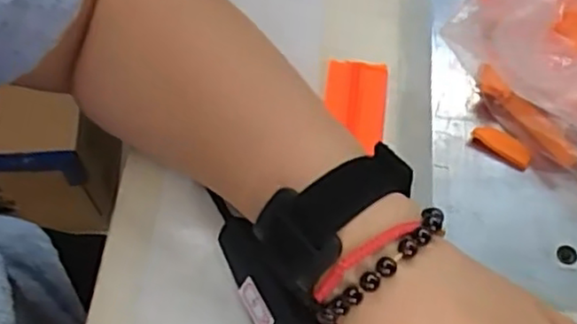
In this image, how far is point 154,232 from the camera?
0.362 m

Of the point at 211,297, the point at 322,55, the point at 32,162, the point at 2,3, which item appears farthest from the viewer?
the point at 32,162

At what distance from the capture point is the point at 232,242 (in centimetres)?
32.2

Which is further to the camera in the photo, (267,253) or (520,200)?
(520,200)

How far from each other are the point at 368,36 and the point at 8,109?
0.735 metres

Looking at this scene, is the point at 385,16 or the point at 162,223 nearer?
the point at 162,223

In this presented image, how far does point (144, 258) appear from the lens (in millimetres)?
356

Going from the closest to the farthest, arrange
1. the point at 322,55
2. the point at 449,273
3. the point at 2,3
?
the point at 449,273 → the point at 2,3 → the point at 322,55

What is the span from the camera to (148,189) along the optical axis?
369mm

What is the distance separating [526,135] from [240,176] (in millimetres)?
160

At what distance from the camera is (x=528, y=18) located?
1.085 ft

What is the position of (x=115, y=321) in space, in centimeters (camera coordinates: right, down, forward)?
(-8.8, 8.1, 33.7)

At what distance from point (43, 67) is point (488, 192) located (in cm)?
25.4

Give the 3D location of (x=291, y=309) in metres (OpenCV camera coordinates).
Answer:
(0.001, 0.065, 0.296)

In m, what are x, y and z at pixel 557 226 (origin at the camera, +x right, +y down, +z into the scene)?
(0.139, 0.033, 0.348)

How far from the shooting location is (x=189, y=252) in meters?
0.356

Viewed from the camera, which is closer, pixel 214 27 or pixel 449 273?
pixel 449 273

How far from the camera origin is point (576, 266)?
0.337 m

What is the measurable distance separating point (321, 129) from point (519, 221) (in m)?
0.126

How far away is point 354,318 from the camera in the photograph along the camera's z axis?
25.9cm

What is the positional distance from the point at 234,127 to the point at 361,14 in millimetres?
147

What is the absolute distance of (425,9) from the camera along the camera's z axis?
0.418 m

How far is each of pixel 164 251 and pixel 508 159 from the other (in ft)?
0.630
